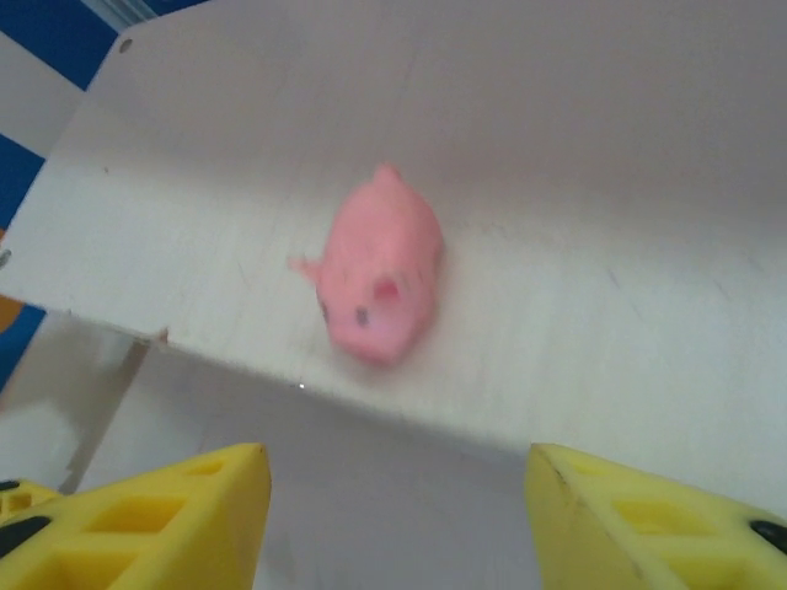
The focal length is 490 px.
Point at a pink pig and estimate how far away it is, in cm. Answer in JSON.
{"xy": [375, 273], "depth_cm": 11.3}
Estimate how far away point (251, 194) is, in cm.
19.1
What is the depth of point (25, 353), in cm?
67.0
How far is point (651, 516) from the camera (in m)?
0.072
